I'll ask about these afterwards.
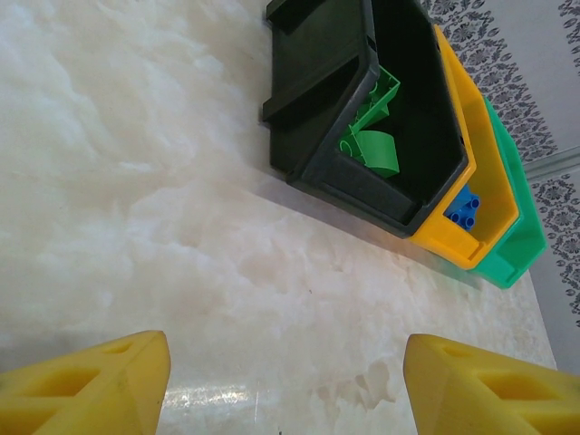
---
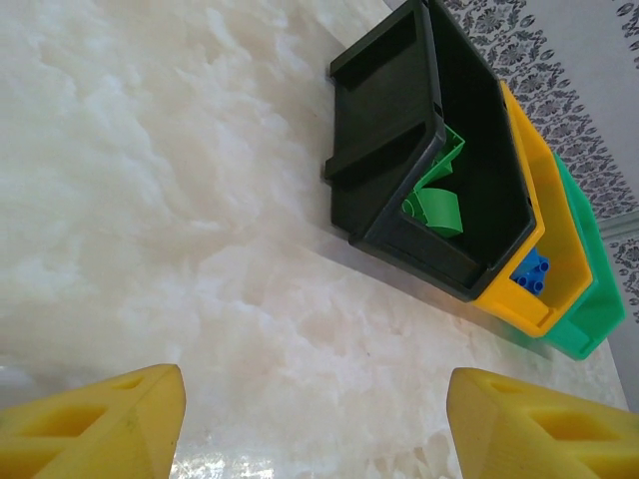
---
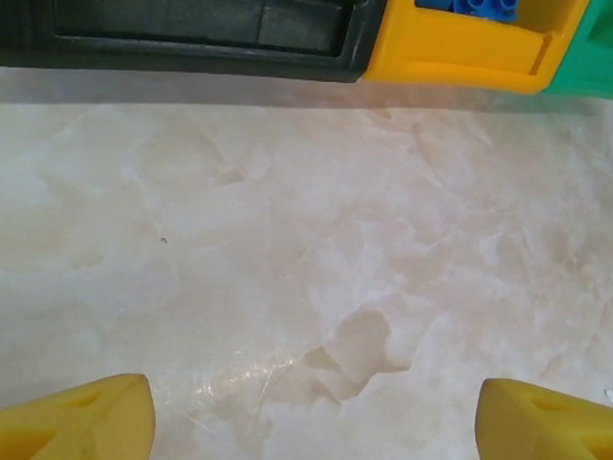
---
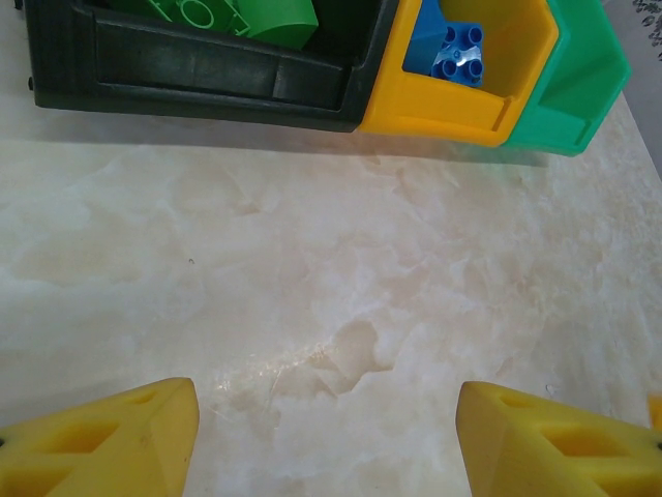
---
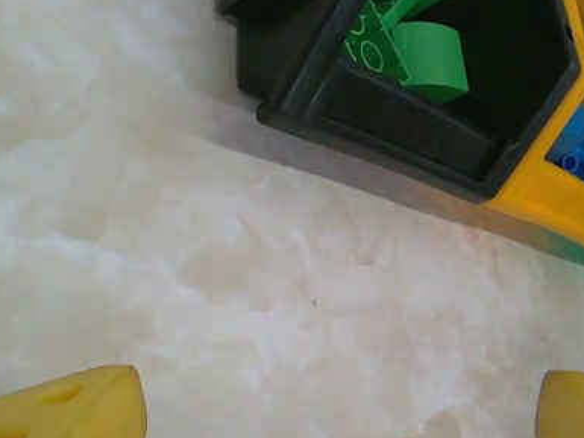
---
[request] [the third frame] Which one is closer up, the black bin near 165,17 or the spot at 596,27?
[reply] The black bin near 165,17
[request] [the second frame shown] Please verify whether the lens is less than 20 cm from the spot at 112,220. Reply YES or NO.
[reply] YES
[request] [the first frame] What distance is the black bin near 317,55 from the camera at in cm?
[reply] About 20.3 cm
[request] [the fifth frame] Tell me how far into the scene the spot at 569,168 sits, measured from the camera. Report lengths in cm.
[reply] About 28.4 cm
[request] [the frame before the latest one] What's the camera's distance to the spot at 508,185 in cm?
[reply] About 30.4 cm
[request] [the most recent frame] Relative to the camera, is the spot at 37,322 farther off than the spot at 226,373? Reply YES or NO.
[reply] NO
